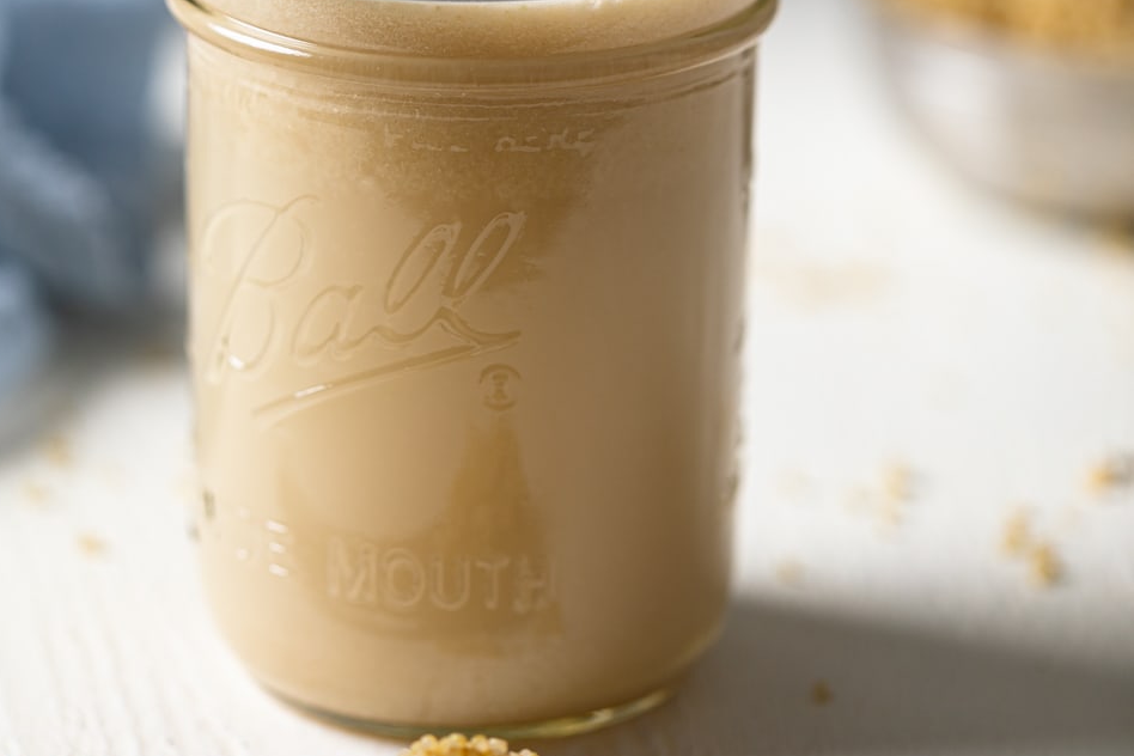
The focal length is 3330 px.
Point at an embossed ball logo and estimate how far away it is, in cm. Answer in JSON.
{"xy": [352, 311], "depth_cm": 45.6}
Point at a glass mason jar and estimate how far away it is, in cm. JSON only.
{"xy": [469, 244], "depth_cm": 45.0}
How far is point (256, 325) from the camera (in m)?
0.468
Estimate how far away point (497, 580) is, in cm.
46.4
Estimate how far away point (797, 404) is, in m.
0.582
